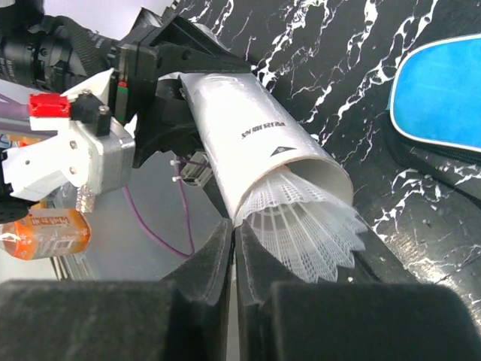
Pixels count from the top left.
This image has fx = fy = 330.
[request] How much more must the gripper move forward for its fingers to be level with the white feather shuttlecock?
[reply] 1.7 centimeters
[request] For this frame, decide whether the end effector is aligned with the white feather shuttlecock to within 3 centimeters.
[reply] No
